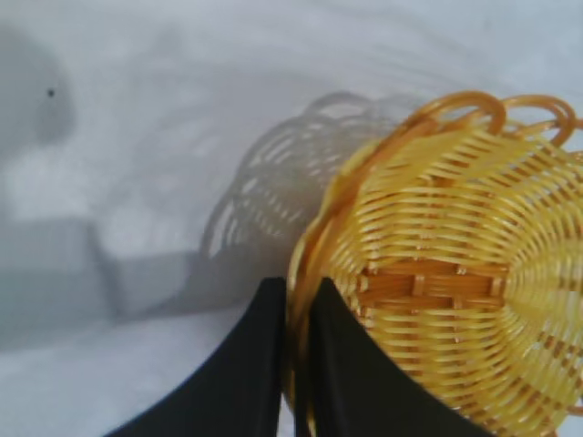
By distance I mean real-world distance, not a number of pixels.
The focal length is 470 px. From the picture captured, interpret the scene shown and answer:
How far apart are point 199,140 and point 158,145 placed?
1.4cm

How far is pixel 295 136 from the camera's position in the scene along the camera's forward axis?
178 mm

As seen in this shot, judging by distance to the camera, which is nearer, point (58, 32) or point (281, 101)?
point (58, 32)

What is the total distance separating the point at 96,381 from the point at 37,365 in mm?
17

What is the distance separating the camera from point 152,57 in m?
0.142

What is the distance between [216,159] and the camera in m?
0.160

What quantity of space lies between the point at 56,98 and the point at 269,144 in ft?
0.230

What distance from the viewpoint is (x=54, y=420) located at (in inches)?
5.31

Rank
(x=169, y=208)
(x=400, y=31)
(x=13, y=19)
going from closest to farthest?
(x=13, y=19), (x=169, y=208), (x=400, y=31)

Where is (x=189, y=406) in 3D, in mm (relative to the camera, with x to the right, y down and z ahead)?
(-15, 29, 68)

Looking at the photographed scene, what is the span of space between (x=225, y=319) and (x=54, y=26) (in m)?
0.104

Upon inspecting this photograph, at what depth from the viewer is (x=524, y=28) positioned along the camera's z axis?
0.838 ft

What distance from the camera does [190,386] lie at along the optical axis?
0.074 m

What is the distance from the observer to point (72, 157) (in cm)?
13.3

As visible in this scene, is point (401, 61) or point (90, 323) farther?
point (401, 61)

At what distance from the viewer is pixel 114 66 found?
13.6 cm

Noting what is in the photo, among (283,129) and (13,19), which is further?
(283,129)

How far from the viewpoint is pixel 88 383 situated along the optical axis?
140mm

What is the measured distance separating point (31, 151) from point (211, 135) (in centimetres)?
5.3

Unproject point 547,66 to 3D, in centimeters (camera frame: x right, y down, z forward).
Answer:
(14.4, -8.0, 27.3)

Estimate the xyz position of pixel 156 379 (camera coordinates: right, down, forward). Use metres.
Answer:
(-0.045, 0.056, 0.152)

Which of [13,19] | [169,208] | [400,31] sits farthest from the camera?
[400,31]

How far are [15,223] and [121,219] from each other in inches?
1.07
